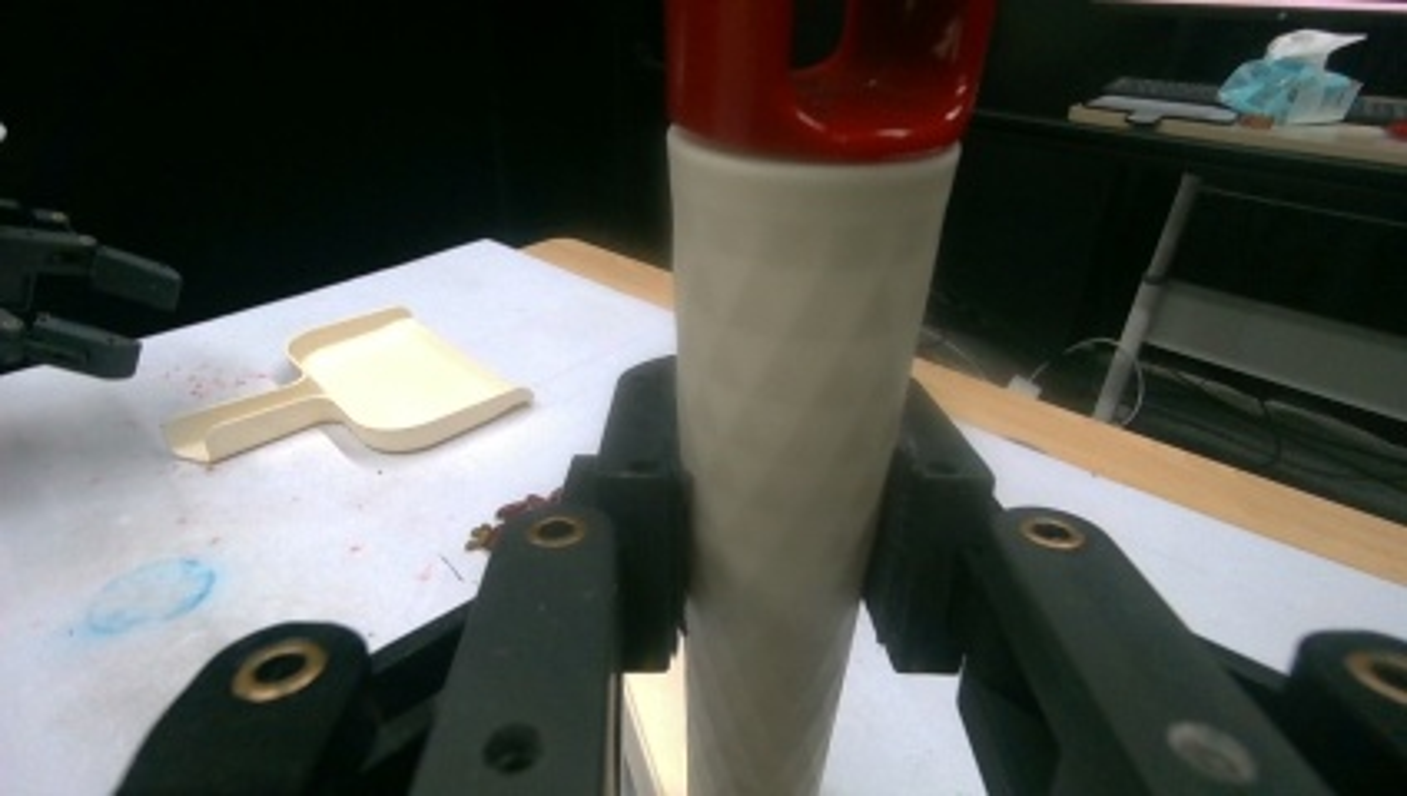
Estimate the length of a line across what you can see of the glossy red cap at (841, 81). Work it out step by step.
Actual span ≈ 2.6 cm
Endpoints: (668, 81), (977, 81)
Span in pixels = 977 - 668 = 309 px
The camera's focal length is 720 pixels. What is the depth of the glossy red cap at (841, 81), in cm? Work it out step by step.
Distance from the camera = focal length * actual span / span in pixels = 720 * 2.6 / 309 = 6.1 cm
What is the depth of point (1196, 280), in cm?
141.9
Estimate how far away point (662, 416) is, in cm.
9.0
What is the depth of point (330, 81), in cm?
109.3
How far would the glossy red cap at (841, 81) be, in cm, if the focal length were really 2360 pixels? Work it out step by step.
Distance from the camera = focal length * actual span / span in pixels = 2360 * 2.6 / 309 = 19.9 cm
